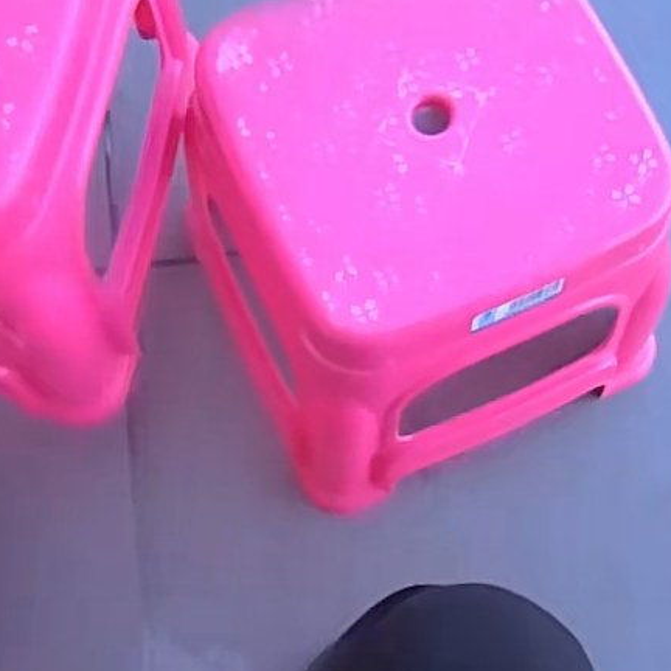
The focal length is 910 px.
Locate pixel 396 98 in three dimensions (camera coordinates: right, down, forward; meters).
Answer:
(0.036, -0.134, 0.540)

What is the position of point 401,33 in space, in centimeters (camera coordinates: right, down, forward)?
(3.9, -17.3, 55.1)

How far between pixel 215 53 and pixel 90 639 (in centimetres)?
44.3

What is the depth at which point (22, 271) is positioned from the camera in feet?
1.548

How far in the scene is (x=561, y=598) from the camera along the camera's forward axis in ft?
2.355

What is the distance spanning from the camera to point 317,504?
707mm

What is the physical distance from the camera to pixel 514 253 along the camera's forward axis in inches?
20.11

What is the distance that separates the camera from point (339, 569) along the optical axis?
2.312 feet

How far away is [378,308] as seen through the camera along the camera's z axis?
1.664 feet

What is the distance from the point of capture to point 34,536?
2.351 ft

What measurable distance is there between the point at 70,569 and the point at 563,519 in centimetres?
39.9

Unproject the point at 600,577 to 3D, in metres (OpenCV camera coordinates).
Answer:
(0.216, 0.199, 0.723)

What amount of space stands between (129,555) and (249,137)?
0.357m

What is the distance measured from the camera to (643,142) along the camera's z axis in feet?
1.718

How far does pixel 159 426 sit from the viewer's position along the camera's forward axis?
2.391 feet

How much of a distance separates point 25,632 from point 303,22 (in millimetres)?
492
